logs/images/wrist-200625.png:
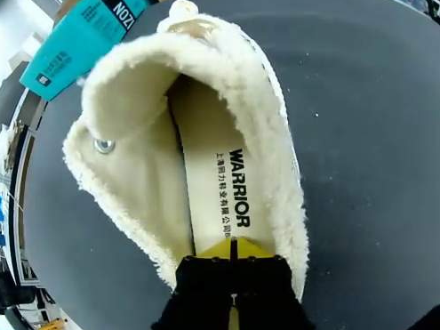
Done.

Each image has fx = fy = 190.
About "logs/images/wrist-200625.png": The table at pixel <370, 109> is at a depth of 12.3 cm.
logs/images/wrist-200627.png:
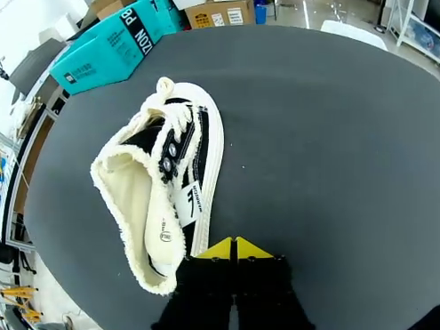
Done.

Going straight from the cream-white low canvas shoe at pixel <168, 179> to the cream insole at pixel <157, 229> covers 8.2 cm.
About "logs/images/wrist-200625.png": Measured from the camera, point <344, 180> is 11.8 cm away.
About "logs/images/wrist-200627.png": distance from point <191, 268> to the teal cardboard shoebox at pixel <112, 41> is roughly 45.8 cm
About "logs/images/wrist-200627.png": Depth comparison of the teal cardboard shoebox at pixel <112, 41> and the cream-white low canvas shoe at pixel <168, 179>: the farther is the teal cardboard shoebox.
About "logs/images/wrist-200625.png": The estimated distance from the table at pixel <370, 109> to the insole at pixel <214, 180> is 15.1 cm.
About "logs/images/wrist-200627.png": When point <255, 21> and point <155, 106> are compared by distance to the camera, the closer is point <155, 106>.
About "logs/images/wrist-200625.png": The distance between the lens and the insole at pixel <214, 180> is 11.4 cm.
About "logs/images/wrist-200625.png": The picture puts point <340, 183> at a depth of 11.9 cm.
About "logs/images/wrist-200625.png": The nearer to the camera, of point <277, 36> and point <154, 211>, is point <154, 211>.
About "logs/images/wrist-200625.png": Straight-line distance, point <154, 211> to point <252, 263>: 5.5 cm.
